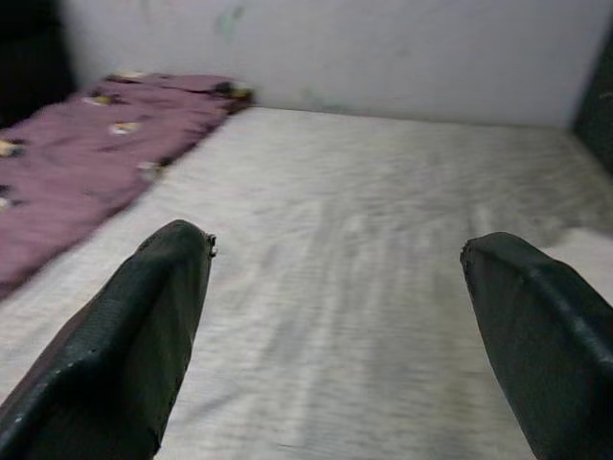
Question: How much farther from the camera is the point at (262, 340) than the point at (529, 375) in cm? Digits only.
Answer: 48.6

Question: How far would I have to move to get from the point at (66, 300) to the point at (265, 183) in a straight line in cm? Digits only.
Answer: 47.6

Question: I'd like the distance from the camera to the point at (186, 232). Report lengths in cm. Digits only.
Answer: 8.6

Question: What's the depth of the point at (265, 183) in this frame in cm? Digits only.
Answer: 93.0

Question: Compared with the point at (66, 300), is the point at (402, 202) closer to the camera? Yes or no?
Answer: No

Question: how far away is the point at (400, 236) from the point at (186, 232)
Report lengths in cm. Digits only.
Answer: 70.5

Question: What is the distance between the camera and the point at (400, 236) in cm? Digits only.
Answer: 75.9

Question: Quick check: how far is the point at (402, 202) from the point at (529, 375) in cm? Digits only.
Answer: 80.5

